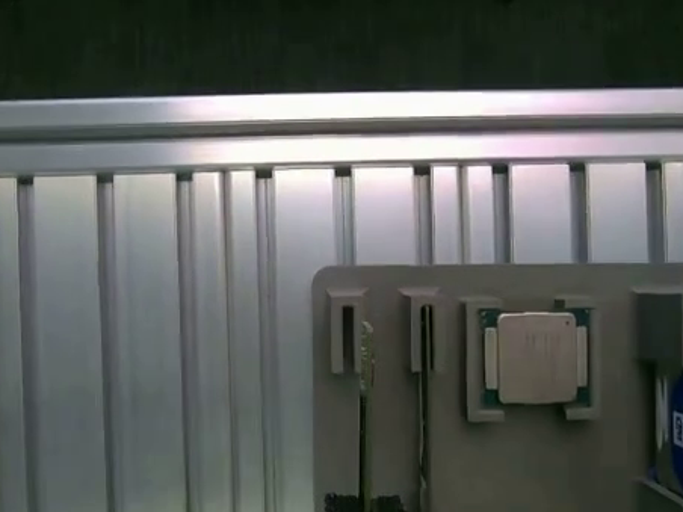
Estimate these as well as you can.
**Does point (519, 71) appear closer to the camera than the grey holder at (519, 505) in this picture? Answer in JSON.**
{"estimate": false}

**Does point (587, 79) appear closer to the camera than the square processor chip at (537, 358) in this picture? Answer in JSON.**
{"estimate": false}

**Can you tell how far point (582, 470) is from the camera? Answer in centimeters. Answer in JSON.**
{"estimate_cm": 29}

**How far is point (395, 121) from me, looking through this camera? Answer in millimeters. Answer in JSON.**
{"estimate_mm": 306}

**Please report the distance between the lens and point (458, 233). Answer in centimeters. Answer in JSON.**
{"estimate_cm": 30}

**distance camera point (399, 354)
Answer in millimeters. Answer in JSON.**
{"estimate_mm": 289}

